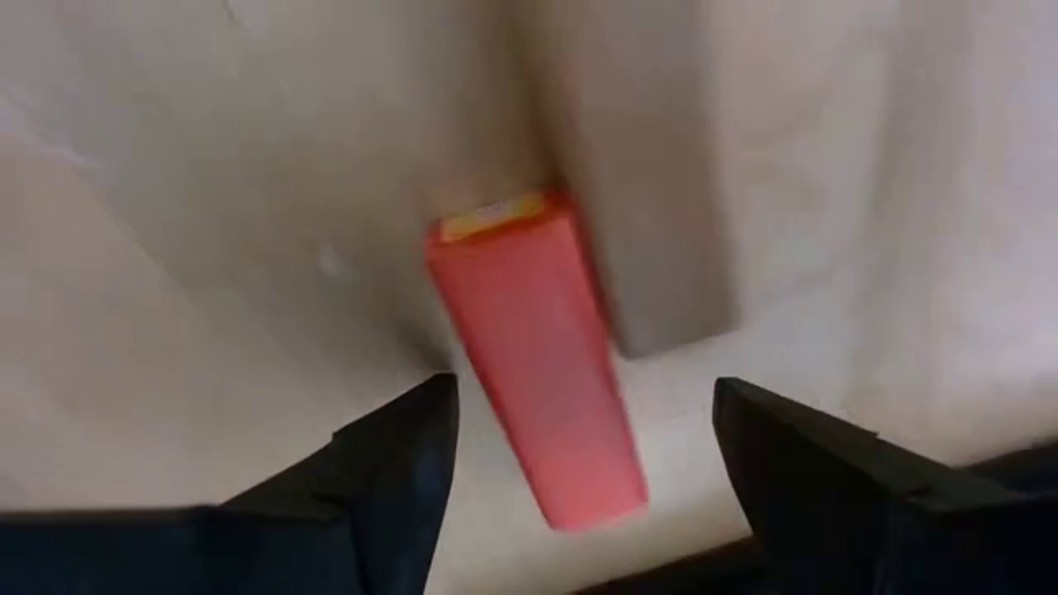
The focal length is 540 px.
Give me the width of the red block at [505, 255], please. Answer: 2.4 cm.
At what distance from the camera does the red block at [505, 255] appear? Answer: 8.6 cm.
